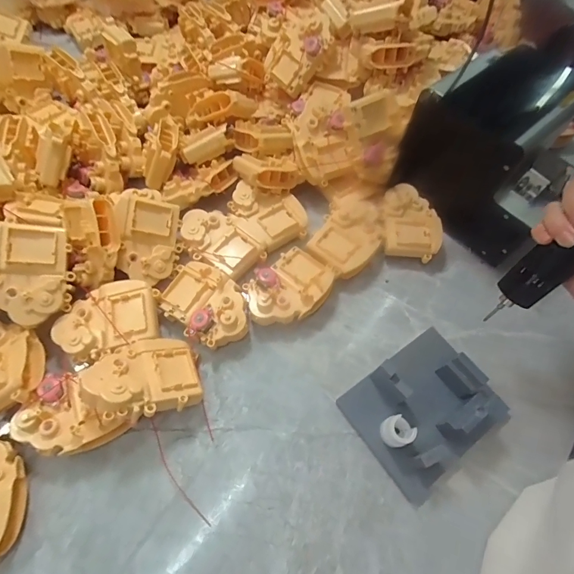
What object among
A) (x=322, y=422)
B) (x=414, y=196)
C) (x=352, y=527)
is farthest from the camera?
(x=414, y=196)

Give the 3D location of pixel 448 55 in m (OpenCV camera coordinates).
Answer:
(0.223, -0.321, 0.502)

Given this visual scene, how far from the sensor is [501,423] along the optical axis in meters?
0.360

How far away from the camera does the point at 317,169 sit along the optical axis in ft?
1.458

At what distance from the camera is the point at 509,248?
1.355ft

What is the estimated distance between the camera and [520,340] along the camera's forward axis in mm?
407

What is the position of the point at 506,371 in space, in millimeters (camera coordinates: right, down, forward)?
(236, 91, 391)

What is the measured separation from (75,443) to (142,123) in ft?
1.346

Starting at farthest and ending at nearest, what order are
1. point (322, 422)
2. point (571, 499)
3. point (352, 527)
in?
1. point (322, 422)
2. point (352, 527)
3. point (571, 499)

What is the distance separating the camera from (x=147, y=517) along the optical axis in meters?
0.310

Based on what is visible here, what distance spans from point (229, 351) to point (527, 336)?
332 mm

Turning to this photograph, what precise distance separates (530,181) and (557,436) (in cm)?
26.3

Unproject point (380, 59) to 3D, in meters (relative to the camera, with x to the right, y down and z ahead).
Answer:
(0.112, -0.272, 0.435)

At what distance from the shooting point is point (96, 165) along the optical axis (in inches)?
17.42

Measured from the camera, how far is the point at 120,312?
0.367 metres

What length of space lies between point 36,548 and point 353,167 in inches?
19.01

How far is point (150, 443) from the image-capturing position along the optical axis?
339mm

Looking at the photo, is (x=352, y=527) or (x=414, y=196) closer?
(x=352, y=527)

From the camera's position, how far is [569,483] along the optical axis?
288 mm

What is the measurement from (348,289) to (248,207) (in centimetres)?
15.5

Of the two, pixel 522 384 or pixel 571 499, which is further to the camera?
pixel 522 384

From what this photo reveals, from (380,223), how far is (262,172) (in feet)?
0.506

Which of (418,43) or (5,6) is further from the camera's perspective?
(5,6)
